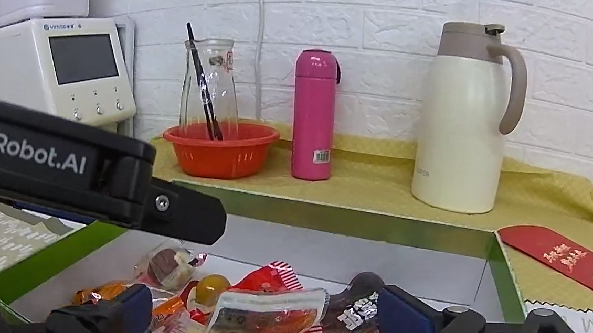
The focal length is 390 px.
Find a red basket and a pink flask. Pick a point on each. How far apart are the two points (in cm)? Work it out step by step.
Red basket: pixel (240, 157), depth ≈ 56.6 cm
Pink flask: pixel (316, 72), depth ≈ 55.3 cm
Difference across the image ≈ 16.7 cm
Depth difference = 56.6 - 55.3 = 1.3 cm
Distance = √(difference across the image² + depth difference²) = √(16.7² + 1.3²) = 16.8 cm
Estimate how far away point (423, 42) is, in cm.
55.2
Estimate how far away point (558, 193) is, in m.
0.49
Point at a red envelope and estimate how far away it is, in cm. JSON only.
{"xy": [540, 247], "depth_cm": 37.2}
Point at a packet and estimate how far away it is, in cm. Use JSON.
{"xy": [249, 325], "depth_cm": 18.8}
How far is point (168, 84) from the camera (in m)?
0.76
